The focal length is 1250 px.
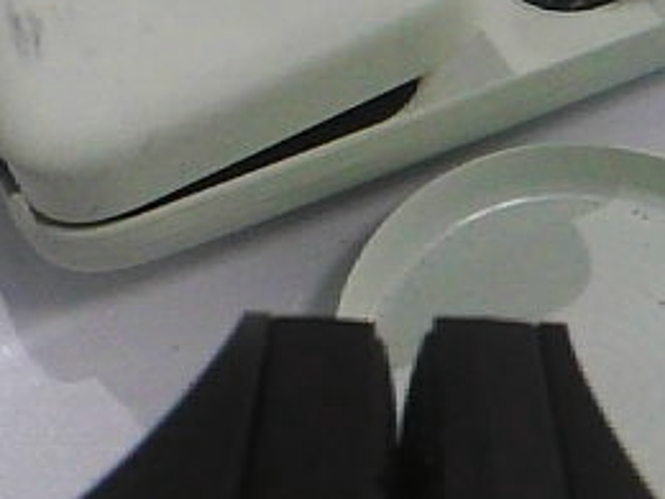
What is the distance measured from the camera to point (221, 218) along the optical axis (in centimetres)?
43.0

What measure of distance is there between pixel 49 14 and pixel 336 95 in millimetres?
95

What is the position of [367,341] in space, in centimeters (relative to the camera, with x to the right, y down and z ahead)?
(0.3, 0.8, 11.4)

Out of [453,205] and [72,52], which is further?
[453,205]

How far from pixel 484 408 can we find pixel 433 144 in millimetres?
355

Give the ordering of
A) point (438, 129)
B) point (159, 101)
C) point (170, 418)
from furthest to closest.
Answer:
point (438, 129)
point (159, 101)
point (170, 418)

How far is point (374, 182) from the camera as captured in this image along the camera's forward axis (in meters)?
0.487

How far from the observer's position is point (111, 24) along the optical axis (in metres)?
0.396

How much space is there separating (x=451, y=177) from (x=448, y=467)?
14.64 inches

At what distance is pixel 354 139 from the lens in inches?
16.82

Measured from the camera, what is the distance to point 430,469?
9.6 centimetres

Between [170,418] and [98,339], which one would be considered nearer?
[170,418]

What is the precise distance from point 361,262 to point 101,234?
93 millimetres

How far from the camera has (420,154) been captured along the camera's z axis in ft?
1.498

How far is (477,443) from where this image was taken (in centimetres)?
9.8

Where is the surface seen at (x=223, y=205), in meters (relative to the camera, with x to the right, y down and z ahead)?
(-0.036, -0.015, 0.422)

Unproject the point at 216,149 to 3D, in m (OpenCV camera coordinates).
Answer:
(-0.037, -0.032, 0.397)

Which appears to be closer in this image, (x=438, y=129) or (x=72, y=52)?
(x=72, y=52)

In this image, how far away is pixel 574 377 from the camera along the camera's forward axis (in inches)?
4.25

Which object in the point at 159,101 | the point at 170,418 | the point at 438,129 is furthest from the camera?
the point at 438,129

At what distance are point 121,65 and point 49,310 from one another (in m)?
0.111

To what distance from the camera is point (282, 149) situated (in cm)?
42.1

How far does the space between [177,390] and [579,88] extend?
0.185 metres
